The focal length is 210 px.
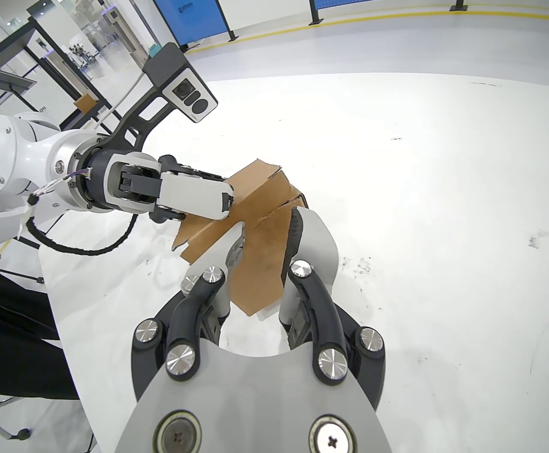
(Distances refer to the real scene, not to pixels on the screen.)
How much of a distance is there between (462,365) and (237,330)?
0.17 meters

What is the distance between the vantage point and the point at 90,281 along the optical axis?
309 millimetres

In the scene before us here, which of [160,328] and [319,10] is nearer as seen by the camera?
[160,328]

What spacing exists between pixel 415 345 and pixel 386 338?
0.02 metres

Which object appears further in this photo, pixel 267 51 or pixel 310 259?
pixel 267 51

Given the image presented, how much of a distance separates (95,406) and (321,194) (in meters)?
0.33

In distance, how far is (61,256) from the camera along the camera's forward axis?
1.247 feet

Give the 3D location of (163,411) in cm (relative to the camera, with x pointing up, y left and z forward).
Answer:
(-4.8, 2.5, 5.0)

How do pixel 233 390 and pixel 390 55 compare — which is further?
pixel 390 55

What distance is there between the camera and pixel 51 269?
372 mm

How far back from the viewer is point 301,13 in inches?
92.41

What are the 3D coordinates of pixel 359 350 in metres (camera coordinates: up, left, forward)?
(-0.040, -0.029, 0.062)

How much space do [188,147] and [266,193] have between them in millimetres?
327

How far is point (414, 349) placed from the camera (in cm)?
13.6

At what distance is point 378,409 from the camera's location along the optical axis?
12.7cm

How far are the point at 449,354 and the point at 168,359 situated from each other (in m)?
0.17

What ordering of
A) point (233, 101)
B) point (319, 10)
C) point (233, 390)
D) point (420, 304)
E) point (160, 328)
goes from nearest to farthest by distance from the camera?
point (233, 390), point (160, 328), point (420, 304), point (233, 101), point (319, 10)

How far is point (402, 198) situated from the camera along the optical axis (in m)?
0.20

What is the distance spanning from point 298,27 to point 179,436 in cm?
336.5

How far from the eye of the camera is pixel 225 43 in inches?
117.85

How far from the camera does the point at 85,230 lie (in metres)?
0.39

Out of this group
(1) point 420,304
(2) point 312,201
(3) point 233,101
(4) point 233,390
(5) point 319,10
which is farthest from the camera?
(5) point 319,10

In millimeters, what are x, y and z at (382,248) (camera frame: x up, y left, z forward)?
(-24, -106, 179)
